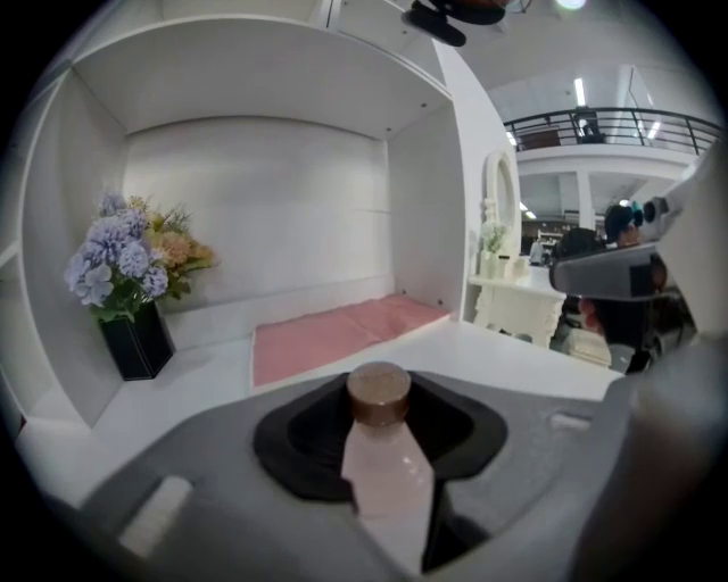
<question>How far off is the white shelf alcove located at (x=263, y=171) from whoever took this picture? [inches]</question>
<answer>about 11.4 in</answer>
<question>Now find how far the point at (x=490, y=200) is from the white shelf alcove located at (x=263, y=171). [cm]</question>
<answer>about 103.3 cm</answer>
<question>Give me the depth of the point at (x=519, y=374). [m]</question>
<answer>about 0.182 m</answer>
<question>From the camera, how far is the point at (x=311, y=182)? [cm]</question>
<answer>about 35.0 cm</answer>
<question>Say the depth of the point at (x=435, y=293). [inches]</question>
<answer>about 15.6 in</answer>
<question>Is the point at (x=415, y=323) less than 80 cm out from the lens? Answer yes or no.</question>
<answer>yes</answer>
